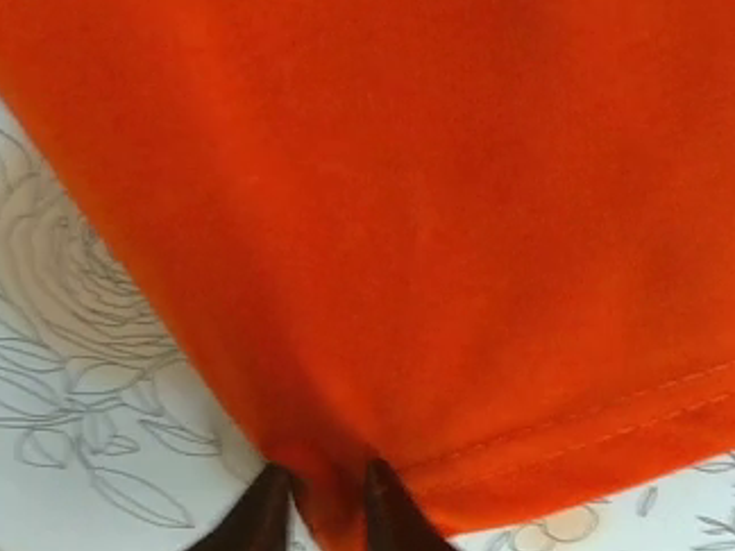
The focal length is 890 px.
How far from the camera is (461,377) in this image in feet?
0.444

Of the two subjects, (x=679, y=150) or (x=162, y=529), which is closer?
(x=679, y=150)

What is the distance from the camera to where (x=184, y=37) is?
4.22 inches

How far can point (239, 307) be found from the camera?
0.413 ft

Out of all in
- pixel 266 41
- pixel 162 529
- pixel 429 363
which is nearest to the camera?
pixel 266 41

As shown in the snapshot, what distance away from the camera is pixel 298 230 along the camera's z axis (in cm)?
12.1

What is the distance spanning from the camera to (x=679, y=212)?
123 millimetres

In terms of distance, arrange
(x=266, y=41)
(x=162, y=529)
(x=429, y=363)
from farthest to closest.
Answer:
(x=162, y=529), (x=429, y=363), (x=266, y=41)

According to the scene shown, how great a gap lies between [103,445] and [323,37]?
3.00 inches

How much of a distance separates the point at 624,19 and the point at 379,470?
7.0 cm

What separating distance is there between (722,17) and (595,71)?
1.6 cm

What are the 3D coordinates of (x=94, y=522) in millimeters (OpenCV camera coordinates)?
(-49, 44, 153)

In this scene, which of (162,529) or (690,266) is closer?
(690,266)

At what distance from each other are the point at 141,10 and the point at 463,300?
0.057 meters

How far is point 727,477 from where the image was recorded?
0.154 m

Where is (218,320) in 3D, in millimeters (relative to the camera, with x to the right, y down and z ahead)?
(-21, 7, 127)

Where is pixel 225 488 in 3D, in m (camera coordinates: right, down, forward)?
(-0.024, 0.037, 0.150)

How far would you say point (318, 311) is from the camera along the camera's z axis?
5.01 inches

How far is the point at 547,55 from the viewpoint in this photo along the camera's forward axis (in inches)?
4.38

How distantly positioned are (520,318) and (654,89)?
3.6 centimetres

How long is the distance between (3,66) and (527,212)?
0.226 feet

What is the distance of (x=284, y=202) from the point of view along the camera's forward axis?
11.9 cm
